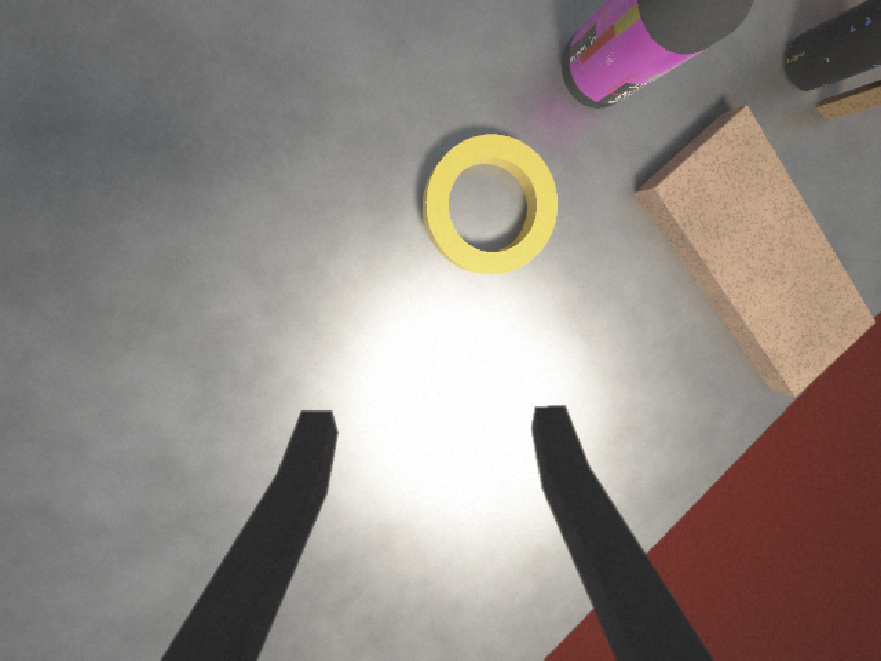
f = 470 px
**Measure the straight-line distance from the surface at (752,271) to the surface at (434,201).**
11.8 inches

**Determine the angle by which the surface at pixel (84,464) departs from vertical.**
90 deg

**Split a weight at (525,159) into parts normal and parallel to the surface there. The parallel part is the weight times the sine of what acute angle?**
1 deg

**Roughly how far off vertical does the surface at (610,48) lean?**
0 deg

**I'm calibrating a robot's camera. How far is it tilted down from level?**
77 deg

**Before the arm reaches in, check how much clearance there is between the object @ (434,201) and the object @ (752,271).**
3.4 inches

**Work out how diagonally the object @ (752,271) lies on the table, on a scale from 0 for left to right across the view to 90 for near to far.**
49 deg

